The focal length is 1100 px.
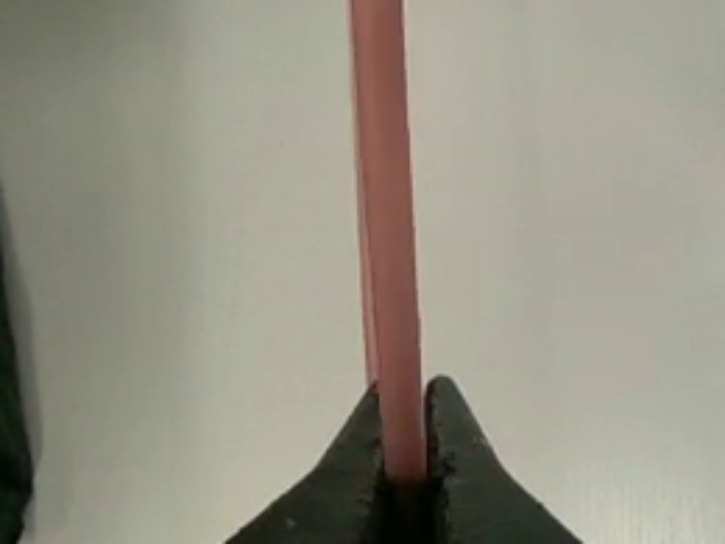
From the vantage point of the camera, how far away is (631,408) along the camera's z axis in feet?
1.53

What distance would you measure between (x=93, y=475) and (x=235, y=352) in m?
0.08

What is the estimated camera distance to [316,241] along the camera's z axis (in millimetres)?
479

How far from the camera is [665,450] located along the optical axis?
1.517 feet

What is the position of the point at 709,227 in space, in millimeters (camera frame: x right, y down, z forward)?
(154, -20, 476)

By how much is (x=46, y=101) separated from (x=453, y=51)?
0.18m

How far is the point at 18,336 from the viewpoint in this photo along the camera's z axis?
475mm

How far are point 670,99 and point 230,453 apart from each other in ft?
0.82

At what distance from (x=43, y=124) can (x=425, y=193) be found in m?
0.17

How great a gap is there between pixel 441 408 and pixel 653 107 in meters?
0.38

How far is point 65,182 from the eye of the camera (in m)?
0.48

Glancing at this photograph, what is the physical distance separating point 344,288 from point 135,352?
9.3 cm

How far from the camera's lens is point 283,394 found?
0.47 metres

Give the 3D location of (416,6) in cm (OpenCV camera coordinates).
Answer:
(2.5, -12.0, 49.4)

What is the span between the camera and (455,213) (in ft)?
1.57

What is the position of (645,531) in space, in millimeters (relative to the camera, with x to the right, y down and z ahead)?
(120, 110, 458)

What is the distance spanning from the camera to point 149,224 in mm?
481

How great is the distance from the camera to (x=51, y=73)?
492mm
